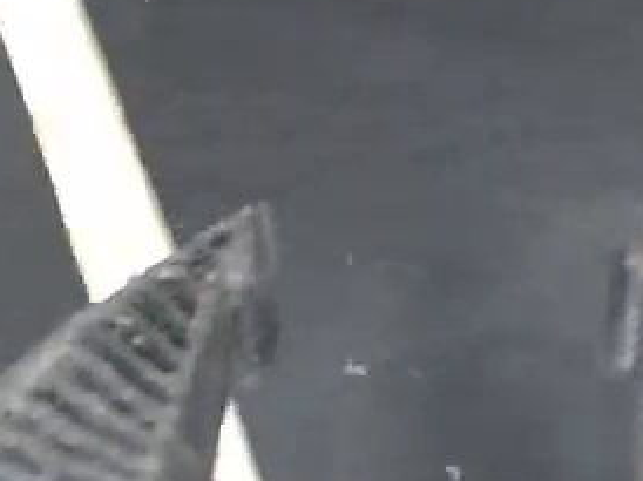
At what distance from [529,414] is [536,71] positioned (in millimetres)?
55

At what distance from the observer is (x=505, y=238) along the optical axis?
0.174m

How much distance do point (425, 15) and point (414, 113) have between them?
0.054ft

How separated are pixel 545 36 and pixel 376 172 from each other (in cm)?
3.6

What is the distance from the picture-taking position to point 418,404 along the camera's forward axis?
0.175 metres

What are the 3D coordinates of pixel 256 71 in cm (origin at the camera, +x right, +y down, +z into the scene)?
(-1.1, -2.7, 17.0)

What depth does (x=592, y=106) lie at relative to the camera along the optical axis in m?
0.173

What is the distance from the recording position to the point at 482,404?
0.175 m

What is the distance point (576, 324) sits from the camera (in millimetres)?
175

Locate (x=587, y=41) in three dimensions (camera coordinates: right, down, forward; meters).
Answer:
(0.044, -0.033, 0.172)

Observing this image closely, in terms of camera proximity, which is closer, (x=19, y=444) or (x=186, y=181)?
(x=19, y=444)

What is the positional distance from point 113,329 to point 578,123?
0.310 ft

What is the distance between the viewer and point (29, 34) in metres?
0.169

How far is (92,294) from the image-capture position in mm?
172

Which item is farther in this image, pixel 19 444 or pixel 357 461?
pixel 357 461

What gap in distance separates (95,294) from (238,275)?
5.9 cm

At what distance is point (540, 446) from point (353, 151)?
5.6 centimetres

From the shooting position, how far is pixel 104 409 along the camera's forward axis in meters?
0.098

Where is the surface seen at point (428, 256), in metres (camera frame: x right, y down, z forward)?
(0.017, 0.003, 0.173)

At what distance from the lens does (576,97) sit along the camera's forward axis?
17.3cm

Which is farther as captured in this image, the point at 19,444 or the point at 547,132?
the point at 547,132
